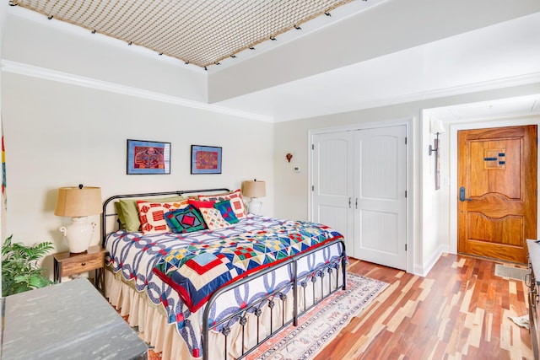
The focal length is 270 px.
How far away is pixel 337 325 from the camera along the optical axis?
7.99 ft

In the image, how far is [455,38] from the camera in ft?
6.45

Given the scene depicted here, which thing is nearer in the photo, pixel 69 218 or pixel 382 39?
pixel 382 39

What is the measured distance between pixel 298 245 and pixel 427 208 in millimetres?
2187

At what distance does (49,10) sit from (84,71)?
622 millimetres

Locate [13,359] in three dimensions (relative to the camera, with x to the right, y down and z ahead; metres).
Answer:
(-0.52, 0.36, 0.55)

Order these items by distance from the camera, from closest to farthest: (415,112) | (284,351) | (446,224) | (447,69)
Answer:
(284,351) < (447,69) < (415,112) < (446,224)

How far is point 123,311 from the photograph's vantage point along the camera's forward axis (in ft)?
8.47

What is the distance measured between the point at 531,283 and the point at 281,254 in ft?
6.05

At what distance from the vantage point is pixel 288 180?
4.97 meters

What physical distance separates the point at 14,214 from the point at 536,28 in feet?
14.5

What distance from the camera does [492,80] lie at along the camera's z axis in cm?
289

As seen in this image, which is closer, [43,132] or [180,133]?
[43,132]

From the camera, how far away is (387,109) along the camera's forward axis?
12.4 feet

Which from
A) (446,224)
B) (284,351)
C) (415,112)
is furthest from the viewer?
(446,224)

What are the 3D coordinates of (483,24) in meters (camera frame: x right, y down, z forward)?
(1.41, -1.03, 1.82)

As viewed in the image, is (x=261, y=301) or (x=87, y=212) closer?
(x=261, y=301)

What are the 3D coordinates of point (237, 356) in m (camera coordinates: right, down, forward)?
(-0.24, 1.29, 2.00)

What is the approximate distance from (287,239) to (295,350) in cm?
89

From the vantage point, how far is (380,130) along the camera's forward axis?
3.87 meters

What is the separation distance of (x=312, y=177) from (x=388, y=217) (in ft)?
4.48

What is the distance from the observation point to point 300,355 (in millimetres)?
2061

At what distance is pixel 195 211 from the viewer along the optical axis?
10.5 feet
